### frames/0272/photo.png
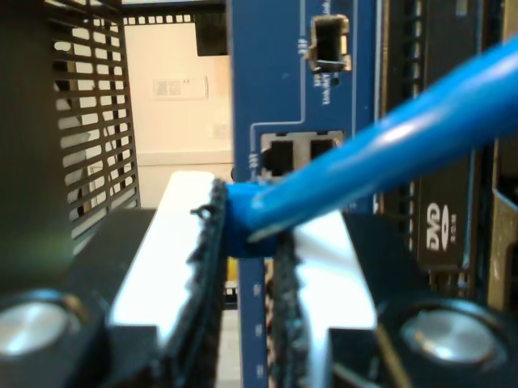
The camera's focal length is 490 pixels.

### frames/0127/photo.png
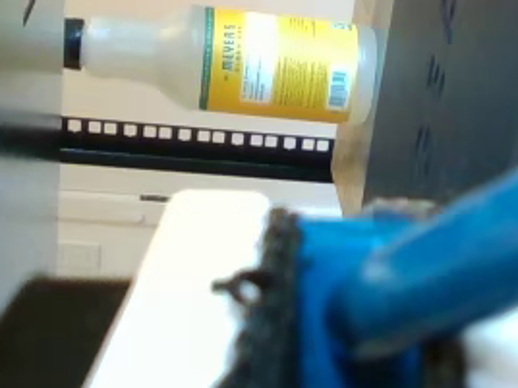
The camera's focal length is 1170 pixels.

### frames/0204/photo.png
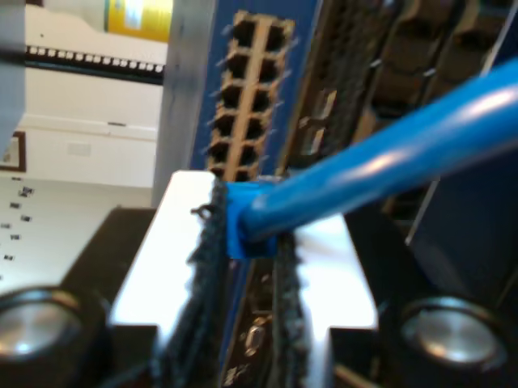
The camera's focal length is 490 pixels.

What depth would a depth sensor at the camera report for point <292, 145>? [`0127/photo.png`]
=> 99.2 cm.
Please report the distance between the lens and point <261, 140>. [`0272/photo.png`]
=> 15.1 cm.
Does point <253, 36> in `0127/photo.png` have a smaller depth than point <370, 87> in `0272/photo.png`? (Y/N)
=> N.
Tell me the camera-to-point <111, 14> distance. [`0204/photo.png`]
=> 61.1 cm.
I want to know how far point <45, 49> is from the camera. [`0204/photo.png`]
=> 81.9 cm.
